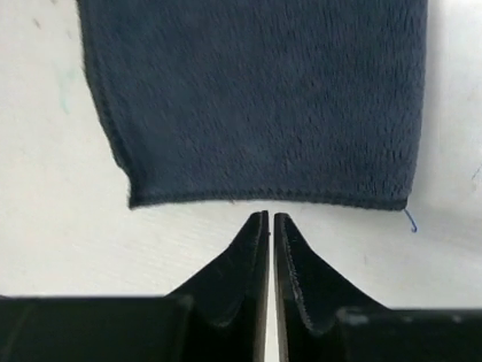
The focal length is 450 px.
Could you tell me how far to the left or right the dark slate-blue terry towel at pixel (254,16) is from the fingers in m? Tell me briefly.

0.007 m left, approximately.

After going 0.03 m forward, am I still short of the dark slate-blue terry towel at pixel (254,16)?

Yes

